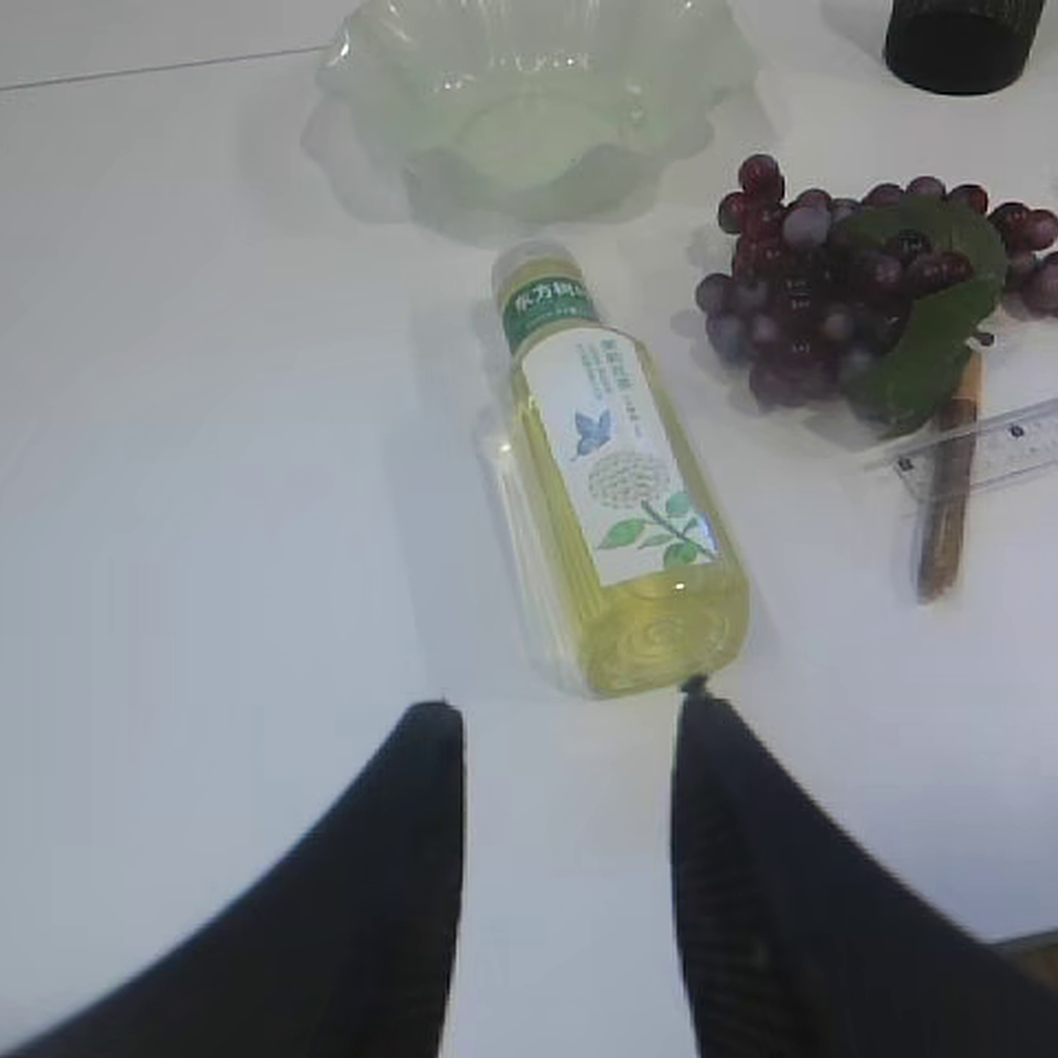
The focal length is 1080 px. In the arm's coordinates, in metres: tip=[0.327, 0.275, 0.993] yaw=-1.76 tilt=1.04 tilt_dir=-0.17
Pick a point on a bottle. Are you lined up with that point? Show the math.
Bottle: pixel (609, 481)
Where the gripper would land if it went straight down: below the image
Gap right in the image ~ 0.013 m
Gap up in the image ~ 0.186 m
Image right, in the arm's axes = (cos(yaw), sin(yaw)) = (cos(-1.76), sin(-1.76)) = (-0.188, -0.982)
Image up, in the arm's axes = (-sin(yaw), cos(yaw)) = (0.982, -0.188)
Move = gap right * image right + gap up * image up = 0.013 * (-0.188, -0.982) + 0.186 * (0.982, -0.188) = (0.180, -0.048) m
Goal = tip + move = (0.327, 0.275) + (0.180, -0.048) = (0.507, 0.227) m
Length of the move = sqrt(0.180**2 + (-0.048)**2) = 0.186 m
Lined up (within 0.02 m)? 0.186 >= 0.02, so no
